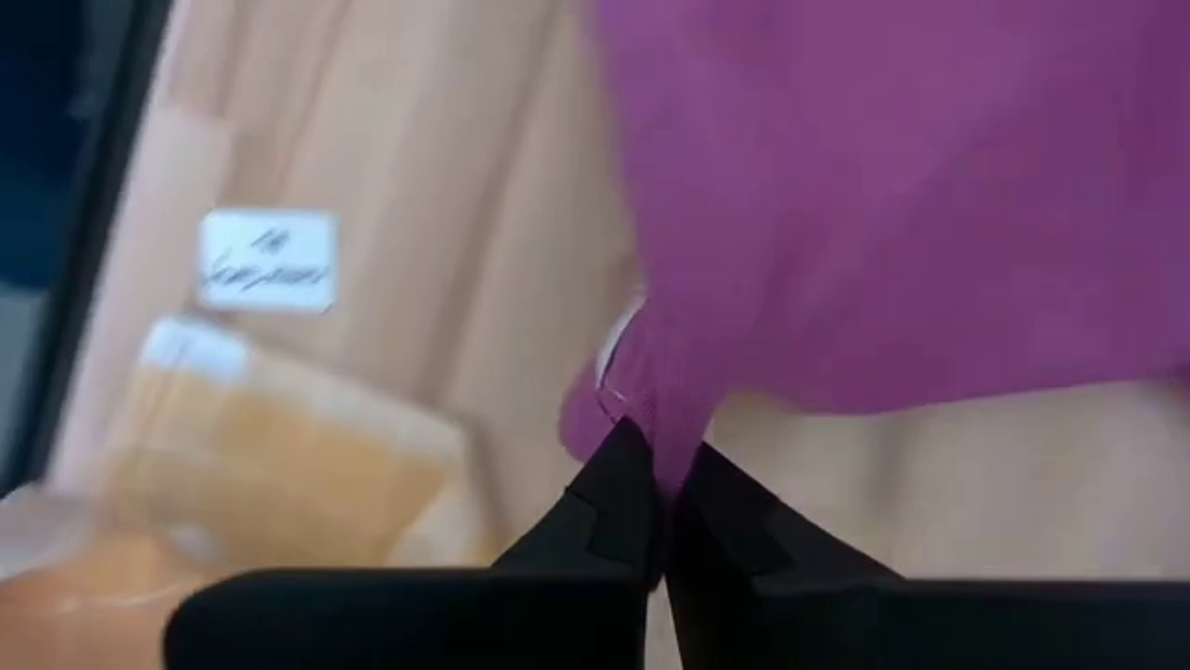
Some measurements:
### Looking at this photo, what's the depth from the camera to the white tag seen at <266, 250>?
8.5 in.

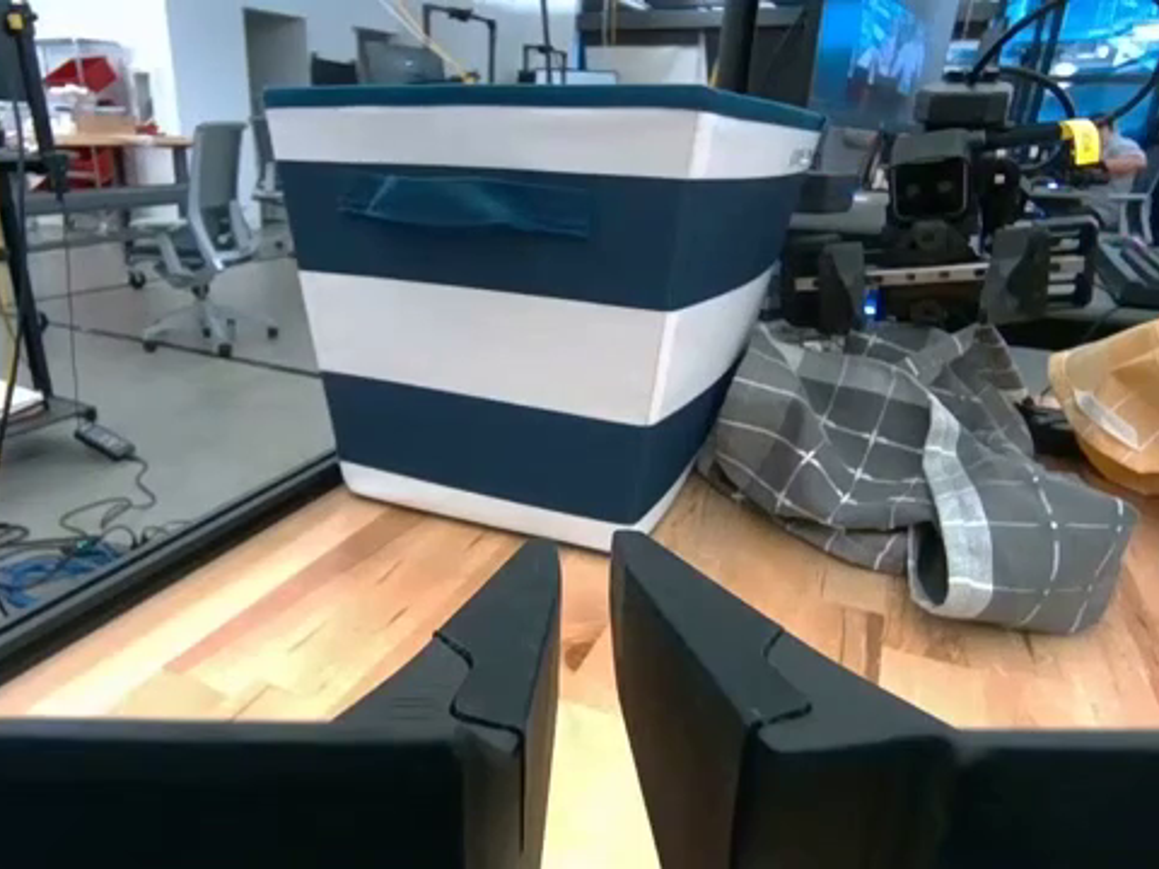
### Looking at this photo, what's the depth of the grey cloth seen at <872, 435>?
19.9 in.

